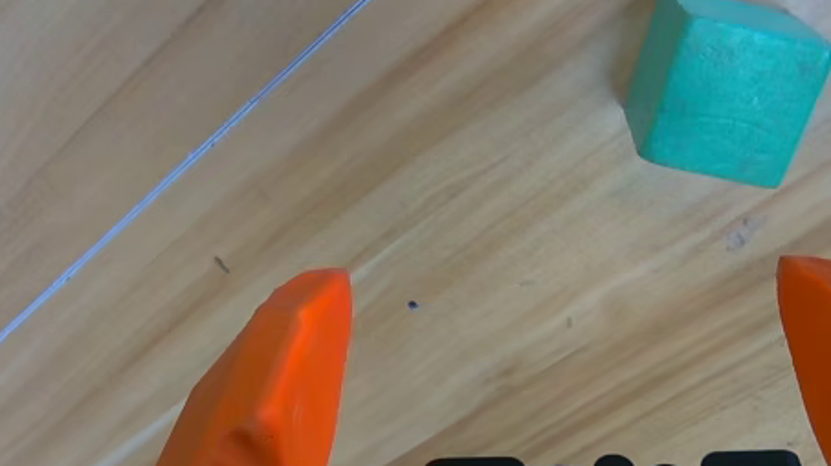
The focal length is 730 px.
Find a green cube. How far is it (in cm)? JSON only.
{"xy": [729, 79], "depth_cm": 18.2}
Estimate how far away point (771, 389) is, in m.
0.287
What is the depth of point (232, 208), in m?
0.250
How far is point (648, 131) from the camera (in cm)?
19.1
